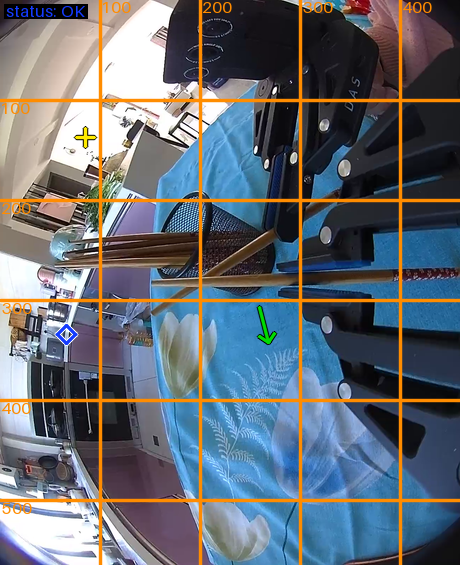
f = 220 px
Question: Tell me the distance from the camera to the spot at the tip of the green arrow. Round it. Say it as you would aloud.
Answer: Twenty-one centimetres.

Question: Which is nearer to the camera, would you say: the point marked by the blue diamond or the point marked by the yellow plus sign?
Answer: The point marked by the blue diamond.

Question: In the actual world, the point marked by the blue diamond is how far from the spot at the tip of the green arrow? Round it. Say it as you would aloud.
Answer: Two hundred thirty-three centimetres.

